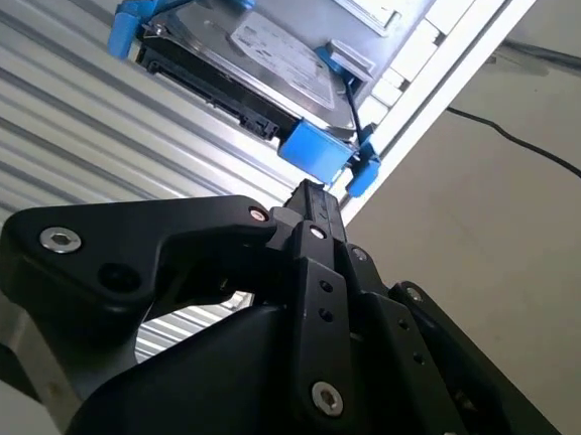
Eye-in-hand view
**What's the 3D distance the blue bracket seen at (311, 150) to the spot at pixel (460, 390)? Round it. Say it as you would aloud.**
ten centimetres

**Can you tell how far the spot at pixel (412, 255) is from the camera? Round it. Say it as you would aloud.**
one hundred forty-two centimetres

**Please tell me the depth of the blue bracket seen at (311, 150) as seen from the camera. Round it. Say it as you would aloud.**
seventeen centimetres

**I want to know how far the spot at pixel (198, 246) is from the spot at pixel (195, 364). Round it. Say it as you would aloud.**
three centimetres

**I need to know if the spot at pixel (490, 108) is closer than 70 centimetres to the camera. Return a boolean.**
false

